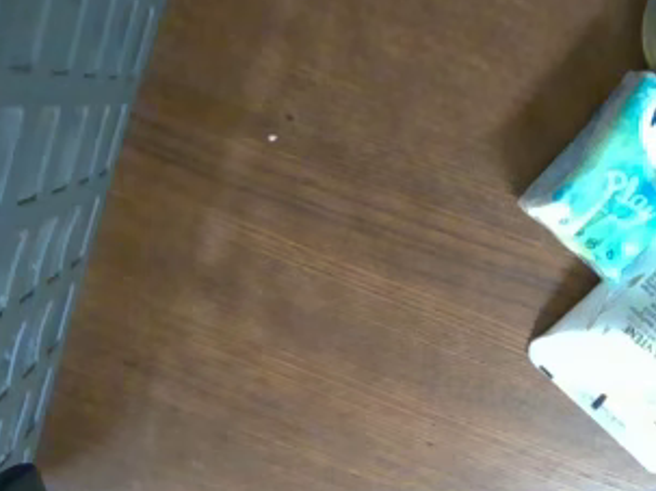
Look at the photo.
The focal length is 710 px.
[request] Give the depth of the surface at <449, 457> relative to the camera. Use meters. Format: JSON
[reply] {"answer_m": 0.330}
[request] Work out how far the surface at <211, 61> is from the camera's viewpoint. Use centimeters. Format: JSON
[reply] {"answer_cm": 31.2}
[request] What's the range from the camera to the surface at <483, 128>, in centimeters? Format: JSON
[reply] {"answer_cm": 30.3}
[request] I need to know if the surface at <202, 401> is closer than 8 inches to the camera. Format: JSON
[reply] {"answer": false}
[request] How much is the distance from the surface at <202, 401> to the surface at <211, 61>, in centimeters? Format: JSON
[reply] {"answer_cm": 15.6}
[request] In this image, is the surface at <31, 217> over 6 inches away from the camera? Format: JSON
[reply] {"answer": true}
